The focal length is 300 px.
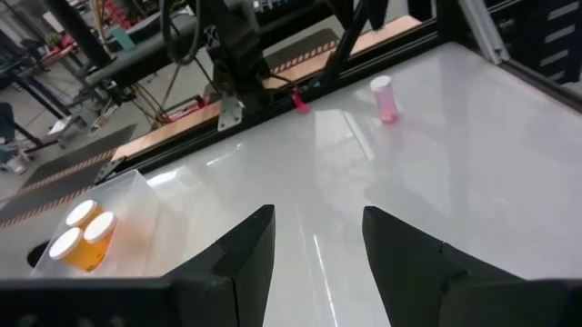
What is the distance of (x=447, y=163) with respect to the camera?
327mm

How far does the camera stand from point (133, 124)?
3.20 metres

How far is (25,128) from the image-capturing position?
12.529ft

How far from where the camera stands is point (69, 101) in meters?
4.00

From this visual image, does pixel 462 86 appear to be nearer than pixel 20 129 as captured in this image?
Yes

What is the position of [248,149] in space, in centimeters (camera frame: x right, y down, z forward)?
(-7.5, -2.8, 49.6)

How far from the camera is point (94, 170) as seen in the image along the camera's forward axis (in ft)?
9.14

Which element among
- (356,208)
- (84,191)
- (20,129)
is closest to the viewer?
(356,208)

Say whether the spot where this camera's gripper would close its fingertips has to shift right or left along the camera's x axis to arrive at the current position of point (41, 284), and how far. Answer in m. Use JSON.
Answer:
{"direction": "left", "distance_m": 0.041}

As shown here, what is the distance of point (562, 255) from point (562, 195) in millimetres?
59

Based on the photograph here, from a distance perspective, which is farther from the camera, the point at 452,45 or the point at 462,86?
the point at 452,45

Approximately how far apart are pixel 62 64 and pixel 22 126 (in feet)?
3.02

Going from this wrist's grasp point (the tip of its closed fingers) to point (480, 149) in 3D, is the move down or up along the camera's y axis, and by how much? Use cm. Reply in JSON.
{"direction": "up", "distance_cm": 3.8}

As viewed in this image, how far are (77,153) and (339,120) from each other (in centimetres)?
371.0

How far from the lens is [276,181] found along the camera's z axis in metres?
0.41

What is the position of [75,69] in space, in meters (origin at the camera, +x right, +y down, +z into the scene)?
(-2.863, -1.270, 3.816)

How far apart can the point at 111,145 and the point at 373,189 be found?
10.976 feet

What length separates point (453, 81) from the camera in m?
0.42

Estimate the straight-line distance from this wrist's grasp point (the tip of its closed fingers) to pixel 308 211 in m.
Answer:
0.25

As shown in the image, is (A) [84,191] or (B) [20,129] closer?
(A) [84,191]

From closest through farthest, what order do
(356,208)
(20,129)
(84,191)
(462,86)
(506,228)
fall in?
(506,228)
(356,208)
(462,86)
(84,191)
(20,129)

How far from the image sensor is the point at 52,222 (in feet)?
7.82

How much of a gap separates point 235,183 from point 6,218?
355.7cm

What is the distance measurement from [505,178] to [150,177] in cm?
55.4

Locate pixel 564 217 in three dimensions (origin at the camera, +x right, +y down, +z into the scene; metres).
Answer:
(0.228, 0.043, 0.246)

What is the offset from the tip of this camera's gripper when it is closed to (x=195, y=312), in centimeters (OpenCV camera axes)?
(-2.4, 0.1, -6.9)

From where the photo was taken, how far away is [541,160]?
287 mm
